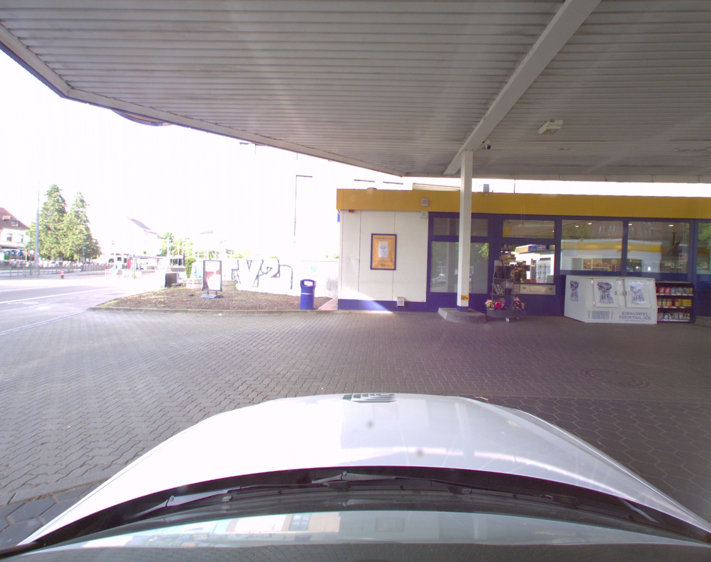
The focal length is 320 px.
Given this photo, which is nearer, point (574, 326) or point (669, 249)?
point (574, 326)

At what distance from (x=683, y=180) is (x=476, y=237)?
7704 millimetres

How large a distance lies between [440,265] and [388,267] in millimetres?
1537

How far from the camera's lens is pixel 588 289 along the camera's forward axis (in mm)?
8166

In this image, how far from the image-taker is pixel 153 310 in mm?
10452

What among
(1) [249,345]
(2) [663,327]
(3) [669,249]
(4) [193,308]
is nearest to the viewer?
(1) [249,345]

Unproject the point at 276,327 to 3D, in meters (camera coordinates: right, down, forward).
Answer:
(-1.86, 1.08, 7.56)

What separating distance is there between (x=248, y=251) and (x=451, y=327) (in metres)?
33.7

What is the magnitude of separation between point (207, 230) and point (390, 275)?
14.1 meters

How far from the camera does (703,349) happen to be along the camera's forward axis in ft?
19.1

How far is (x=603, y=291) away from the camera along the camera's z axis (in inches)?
318

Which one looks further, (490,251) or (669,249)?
(669,249)

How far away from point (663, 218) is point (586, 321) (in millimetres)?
4046

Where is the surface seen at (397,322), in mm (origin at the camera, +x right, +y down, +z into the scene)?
(1062, 1010, 7984)

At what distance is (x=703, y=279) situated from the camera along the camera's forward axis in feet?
28.9

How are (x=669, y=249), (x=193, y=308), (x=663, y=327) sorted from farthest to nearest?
(x=669, y=249) > (x=193, y=308) > (x=663, y=327)

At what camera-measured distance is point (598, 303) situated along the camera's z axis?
8023 mm

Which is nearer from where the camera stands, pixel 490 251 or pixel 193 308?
pixel 490 251

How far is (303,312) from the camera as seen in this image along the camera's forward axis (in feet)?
31.0

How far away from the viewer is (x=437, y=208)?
910 cm

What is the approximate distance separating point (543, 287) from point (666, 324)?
9.79 feet

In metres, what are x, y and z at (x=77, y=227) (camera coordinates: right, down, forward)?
(-55.65, -10.68, 65.17)

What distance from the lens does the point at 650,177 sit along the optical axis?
10.2 metres
